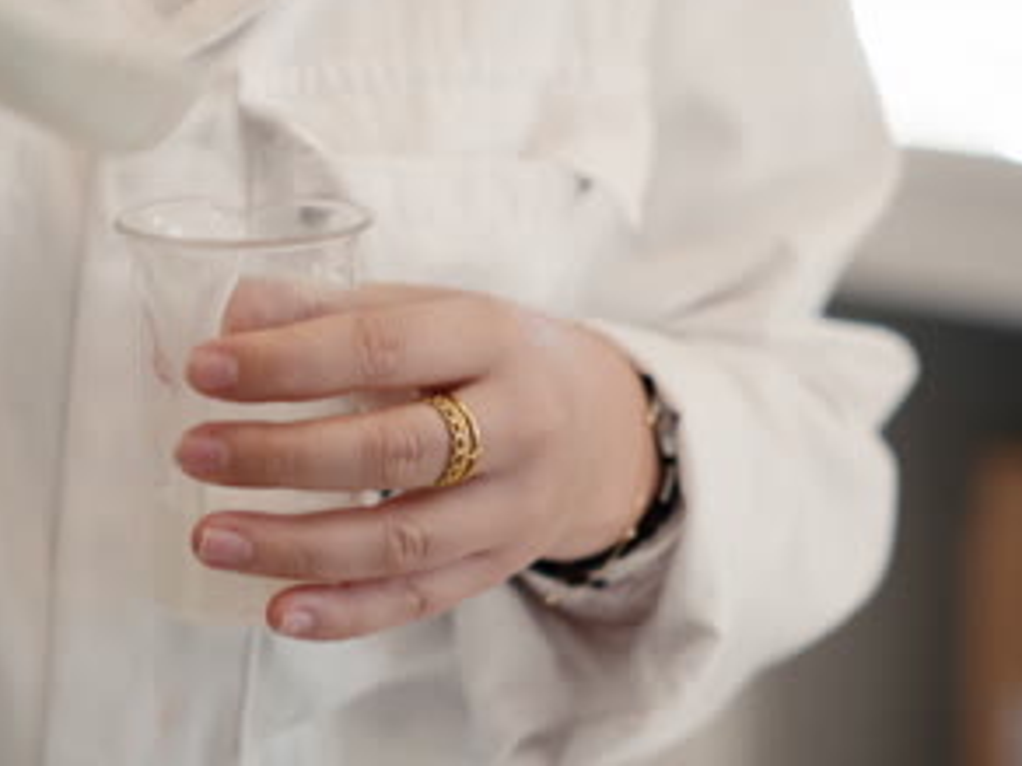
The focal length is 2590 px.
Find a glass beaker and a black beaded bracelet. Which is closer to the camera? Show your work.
Glass beaker: at (194, 316), depth ≈ 70.3 cm
Black beaded bracelet: at (649, 519), depth ≈ 83.0 cm
Comparison: 70.3 < 83.0
Closer: glass beaker
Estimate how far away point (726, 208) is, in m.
0.896
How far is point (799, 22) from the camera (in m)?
0.881
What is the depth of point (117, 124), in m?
0.692
